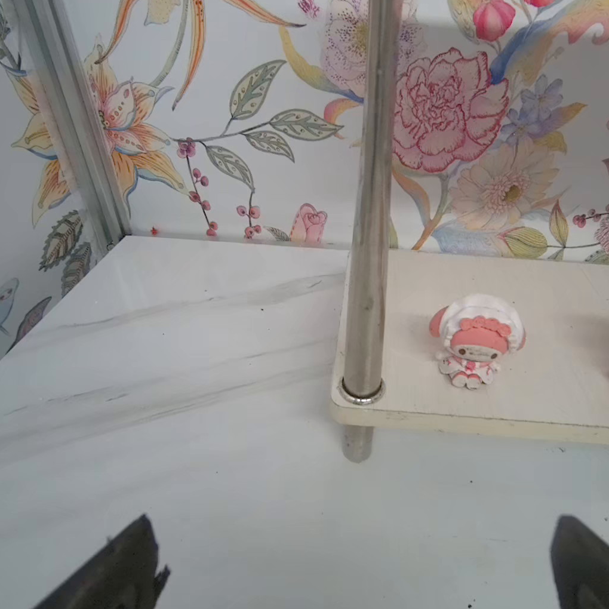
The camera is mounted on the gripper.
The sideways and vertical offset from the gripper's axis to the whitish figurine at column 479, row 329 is 7.4 cm right and 3.0 cm down.
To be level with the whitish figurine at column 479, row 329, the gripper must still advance 15.1 cm.
